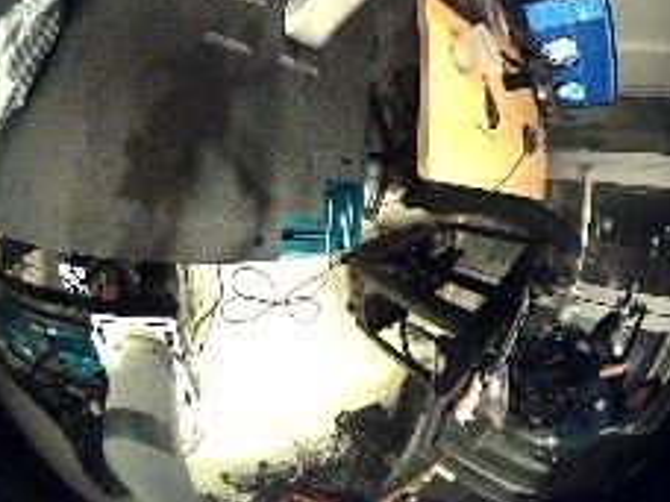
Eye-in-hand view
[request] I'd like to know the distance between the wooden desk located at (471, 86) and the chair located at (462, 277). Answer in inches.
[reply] approx 48.2 inches
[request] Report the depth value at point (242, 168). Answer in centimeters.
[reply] Maybe 19.0 centimeters.
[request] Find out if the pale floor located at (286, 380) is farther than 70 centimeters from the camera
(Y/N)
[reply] Y
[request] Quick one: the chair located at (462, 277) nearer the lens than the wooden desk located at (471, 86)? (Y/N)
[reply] N
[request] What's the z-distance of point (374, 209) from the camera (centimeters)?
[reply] 127.2 centimeters, roughly.
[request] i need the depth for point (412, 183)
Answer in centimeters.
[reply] Approximately 78.9 centimeters.
